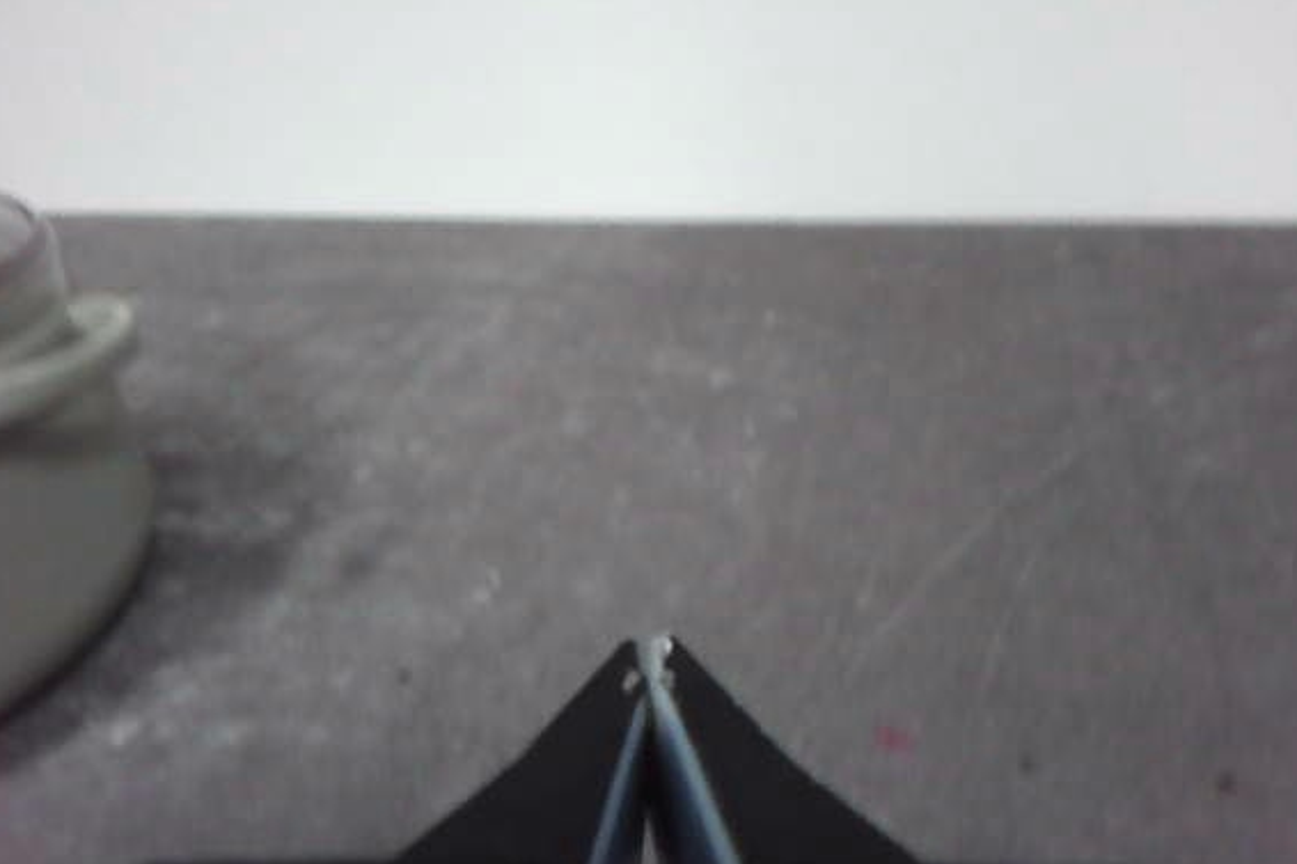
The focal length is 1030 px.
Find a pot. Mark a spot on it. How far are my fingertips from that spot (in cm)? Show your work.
Where the fingertips would meet: at (649, 666), depth ≈ 13.4 cm
Pot: at (3, 496), depth ≈ 30.0 cm
Ahead = object depth − fingertip depth = 30.0 − 13.4 = 16.6 cm
Right of the fingertips ≈ -18.7 cm
Down from the fingertips ≈ -1.7 cm
Total distance = √(ahead² + right² + down²) = √(16.6² + (-18.7)² + (-1.7)²) = 25.1 cm
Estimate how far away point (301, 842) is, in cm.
28.8
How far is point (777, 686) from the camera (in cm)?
33.0
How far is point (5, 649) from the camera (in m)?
0.31
